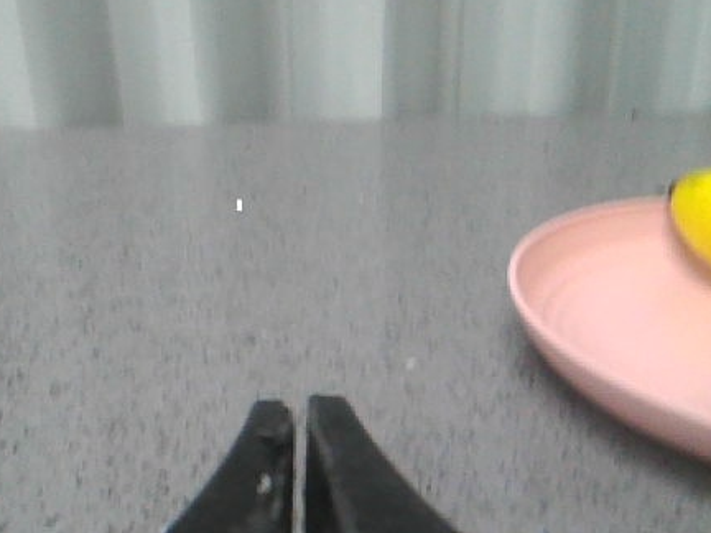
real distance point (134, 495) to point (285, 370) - 8.7 centimetres
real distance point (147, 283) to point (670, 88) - 50.2 centimetres
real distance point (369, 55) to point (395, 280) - 33.8 centimetres
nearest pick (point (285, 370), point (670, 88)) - point (285, 370)
